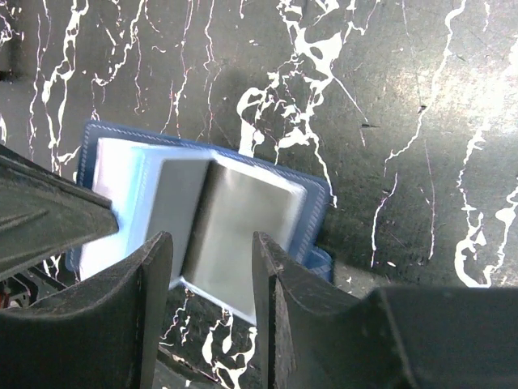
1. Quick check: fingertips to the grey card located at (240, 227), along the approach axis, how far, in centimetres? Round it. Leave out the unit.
4
